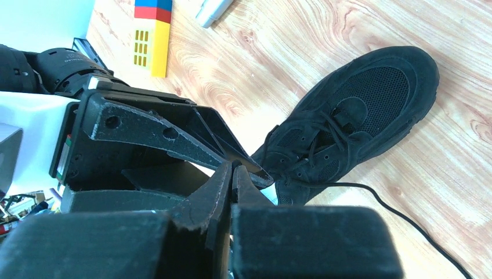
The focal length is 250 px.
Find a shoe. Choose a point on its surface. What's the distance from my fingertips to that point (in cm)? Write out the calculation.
Where the fingertips would meet: at (233, 168), depth ≈ 14.9 cm
Shoe: at (355, 114), depth ≈ 22.8 cm
Forward = object depth - fingertip depth = 22.8 - 14.9 = 7.9 cm
Right of the fingertips ≈ 10.9 cm
Down from the fingertips ≈ -3.9 cm
Distance = √(forward² + right² + down²) = √(7.9² + 10.9² + (-3.9)²) = 14.0 cm
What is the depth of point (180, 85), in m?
0.454
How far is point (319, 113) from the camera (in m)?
0.248
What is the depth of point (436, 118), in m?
0.252
